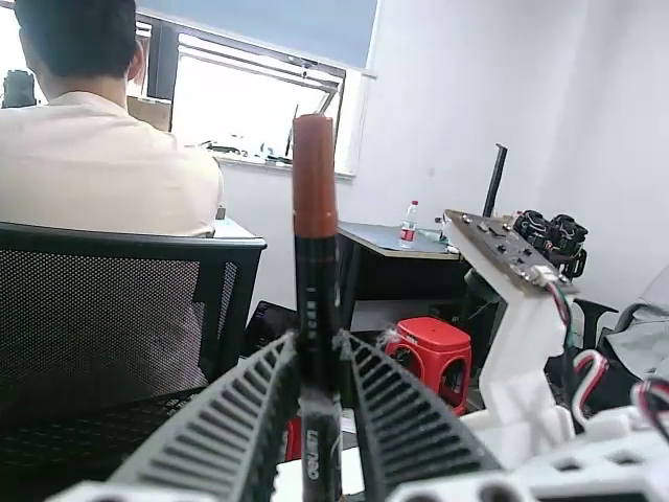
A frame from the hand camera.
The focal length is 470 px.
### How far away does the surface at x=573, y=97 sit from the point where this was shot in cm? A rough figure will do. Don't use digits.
three hundred five centimetres

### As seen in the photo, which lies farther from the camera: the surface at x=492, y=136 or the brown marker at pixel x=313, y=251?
the surface at x=492, y=136

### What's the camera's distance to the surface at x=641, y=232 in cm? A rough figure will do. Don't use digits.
two hundred sixty-seven centimetres

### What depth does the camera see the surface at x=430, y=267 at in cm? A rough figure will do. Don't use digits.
two hundred eighty-one centimetres

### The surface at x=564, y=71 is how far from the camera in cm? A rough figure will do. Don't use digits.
three hundred twenty-six centimetres

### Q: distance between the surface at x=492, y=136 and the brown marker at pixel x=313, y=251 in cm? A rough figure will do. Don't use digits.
three hundred thirty-seven centimetres

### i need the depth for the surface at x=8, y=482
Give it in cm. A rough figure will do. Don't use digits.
sixty-two centimetres

